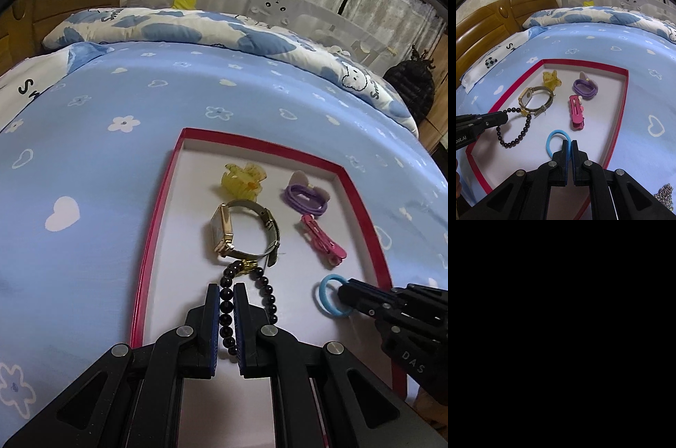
**Question:** For this image, determine the depth of the blue bed sheet seen at (84, 172).
a) 11.7 centimetres
b) 18.9 centimetres
c) 7.3 centimetres
d) 4.5 centimetres
**Answer:** b

**Question:** So which is further, the red-rimmed tray seen at (153, 221) or the point at (111, 165)?
a) the point at (111, 165)
b) the red-rimmed tray seen at (153, 221)
**Answer:** a

**Question:** Could you estimate how much farther the point at (309, 134) is from the camera than the point at (80, 314)?
a) 20.9 centimetres
b) 32.7 centimetres
c) 79.9 centimetres
d) 51.1 centimetres
**Answer:** a

**Question:** Can you tell me whether the point at (240, 53) or the point at (334, 265) is closer to the camera?
a) the point at (334, 265)
b) the point at (240, 53)
**Answer:** a

**Question:** Is it the point at (250, 93) or the watch seen at (243, 231) that's farther from the camera?
a) the watch seen at (243, 231)
b) the point at (250, 93)
**Answer:** b

